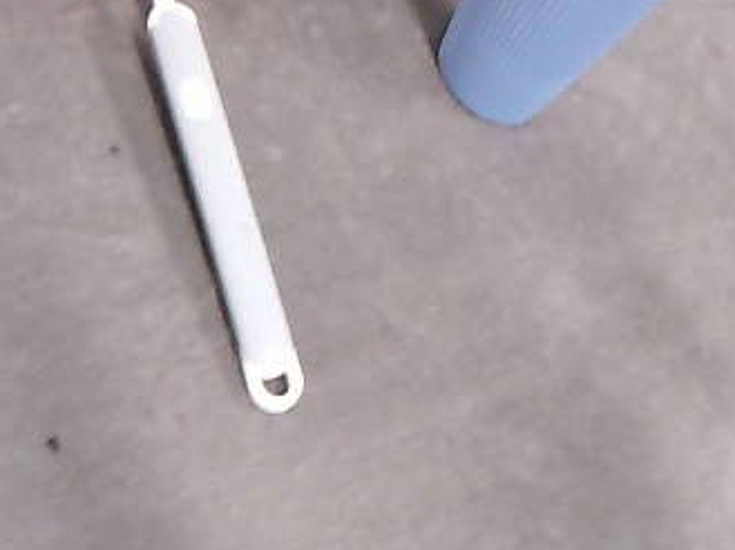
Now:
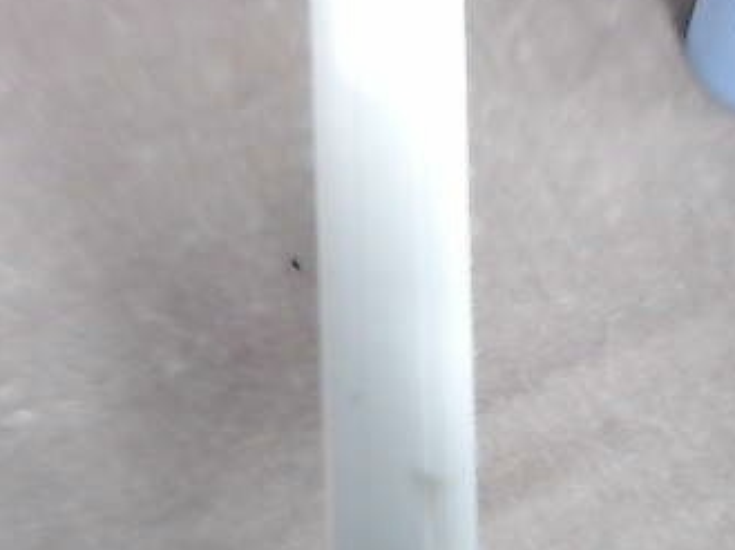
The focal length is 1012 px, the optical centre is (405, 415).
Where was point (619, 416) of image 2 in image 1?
[393, 321]
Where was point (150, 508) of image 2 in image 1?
out of view
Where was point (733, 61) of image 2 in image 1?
[480, 70]
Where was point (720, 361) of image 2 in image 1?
[467, 292]
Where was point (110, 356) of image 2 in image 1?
out of view
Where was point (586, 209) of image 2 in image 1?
[365, 160]
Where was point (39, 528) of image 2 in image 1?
out of view
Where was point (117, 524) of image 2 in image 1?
out of view
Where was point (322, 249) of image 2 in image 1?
moved
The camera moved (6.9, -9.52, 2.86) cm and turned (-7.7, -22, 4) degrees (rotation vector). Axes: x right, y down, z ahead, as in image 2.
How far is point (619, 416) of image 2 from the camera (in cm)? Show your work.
In image 1: (393, 321)
Lens distortion: small
Without the rotation = (393, 321) rotated by (7.7, 22, -4) degrees = (792, 154)
Disparity in y = 154 - 416 = -262 px
Pixels from centre = 154 - 415 = -261 px
Depth = (focal length × move down - pixels from centre × move ahead) / disparity = (1012 × (-9.52) - (-261) × 2.86) / (-262) = (-9634.24 - (-746.46)) / (-262) = -8887.78 / (-262) = 33.9 cm
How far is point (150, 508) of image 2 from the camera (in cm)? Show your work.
In image 1: out of view, so can't triangulate
Depth by eye ≈ 32.2 cm
